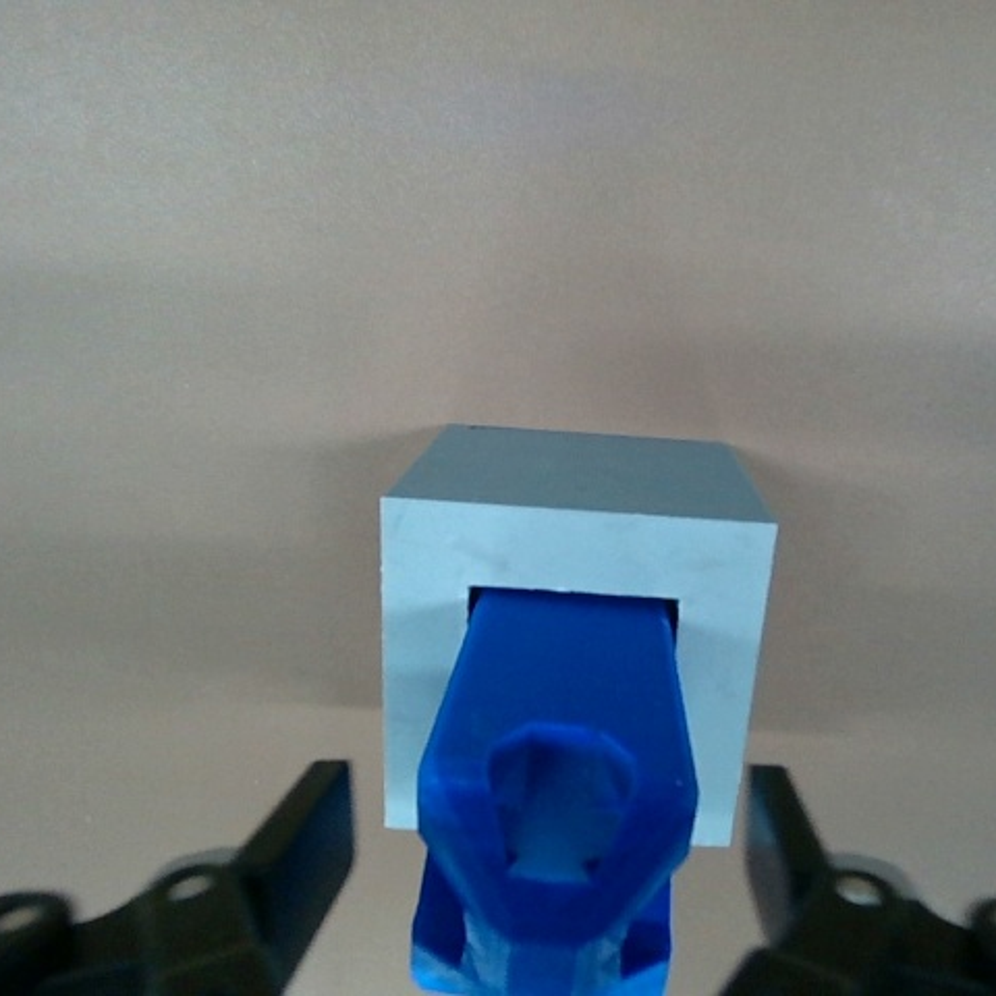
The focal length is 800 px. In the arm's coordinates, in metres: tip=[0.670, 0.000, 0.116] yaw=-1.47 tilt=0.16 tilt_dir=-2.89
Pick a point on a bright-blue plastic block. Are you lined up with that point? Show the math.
Bright-blue plastic block: at (555, 768)
Going straight down, the gripper lands at: (563, 773)
Offset right in the picture: about -0.001 m
Offset up in the picture: about 0.010 m
Picture right, in the arm's axes = (cos(yaw), sin(yaw)) = (cos(-1.47), sin(-1.47)) = (0.101, -0.995)
Picture up, in the arm's axes = (-sin(yaw), cos(yaw)) = (0.995, 0.101)
Move = offset right * picture right + offset up * picture up = -0.001 * (0.101, -0.995) + 0.010 * (0.995, 0.101) = (0.010, 0.002) m
Goal = tip + move = (0.670, 0.000) + (0.010, 0.002) = (0.680, 0.002) m
Length of the move = sqrt(0.010^2 + 0.002^2) = 0.010 m
Lined up (within 0.02 m)? 0.010 < 0.02, so yes
